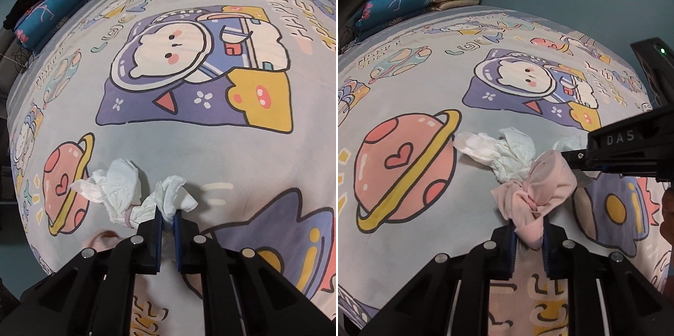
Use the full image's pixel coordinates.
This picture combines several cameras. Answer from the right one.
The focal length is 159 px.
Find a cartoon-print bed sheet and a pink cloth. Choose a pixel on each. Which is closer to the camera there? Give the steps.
Cartoon-print bed sheet: pixel (424, 181), depth ≈ 13.9 cm
Pink cloth: pixel (540, 191), depth ≈ 11.6 cm
Depths: 11.6 < 13.9
Closer to the camera: pink cloth
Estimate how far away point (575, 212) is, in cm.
17.4
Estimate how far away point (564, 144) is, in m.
0.172
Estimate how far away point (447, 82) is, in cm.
21.1
